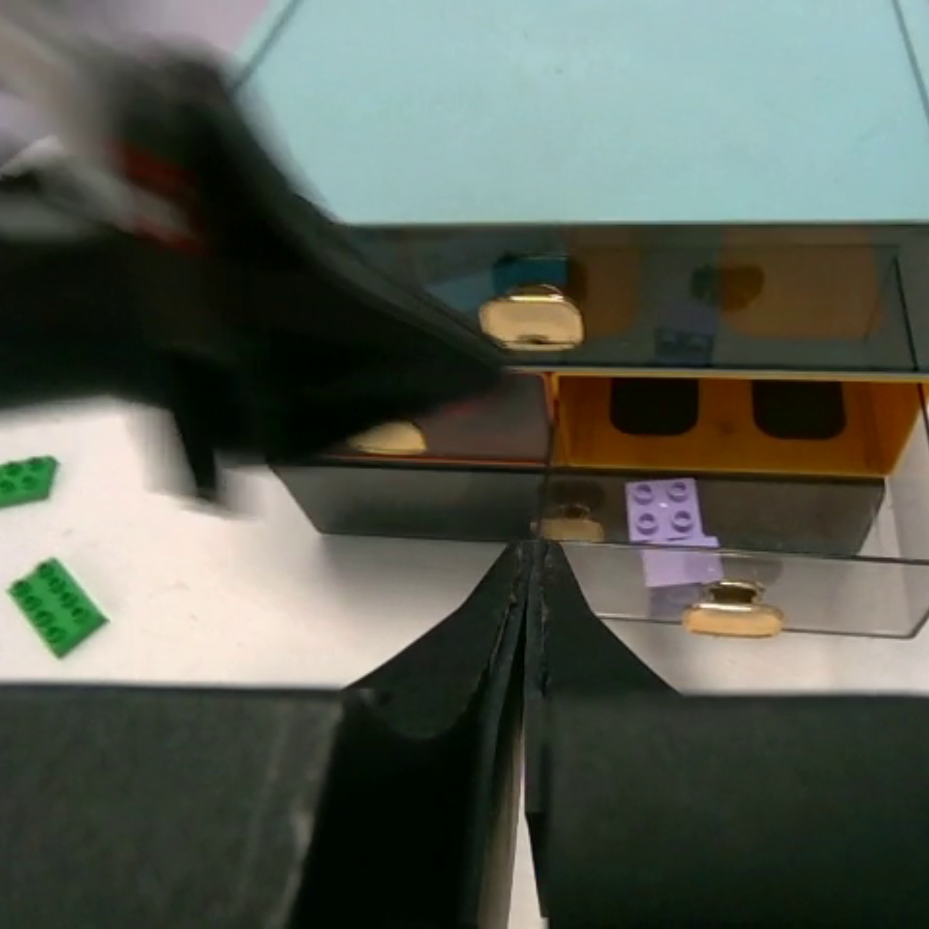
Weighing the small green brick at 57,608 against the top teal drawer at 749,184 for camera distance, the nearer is the top teal drawer.
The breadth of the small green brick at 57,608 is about 34 mm.
